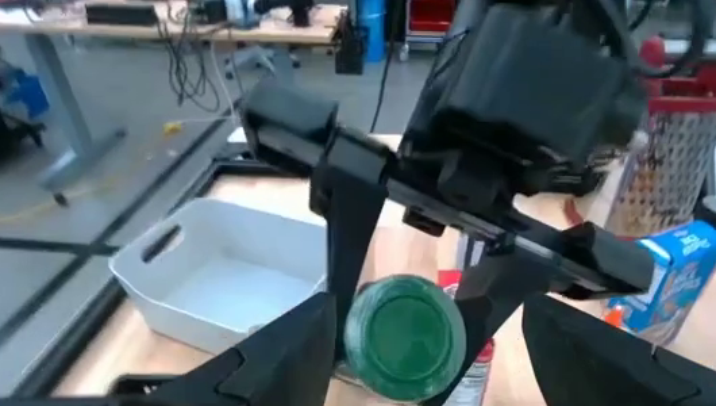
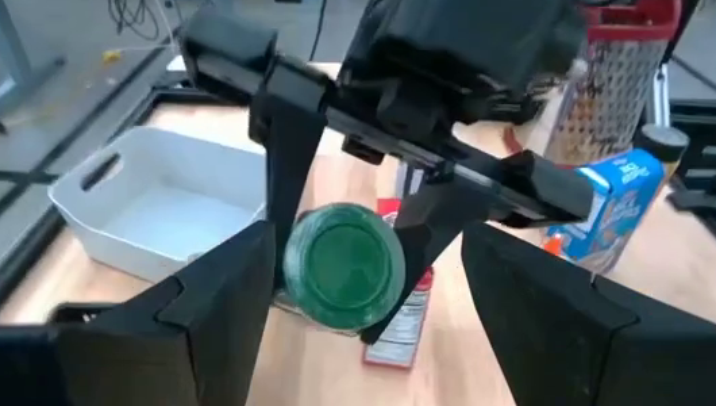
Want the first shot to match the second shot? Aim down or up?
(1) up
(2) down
(2)
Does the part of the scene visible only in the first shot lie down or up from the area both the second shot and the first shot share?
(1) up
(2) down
(1)
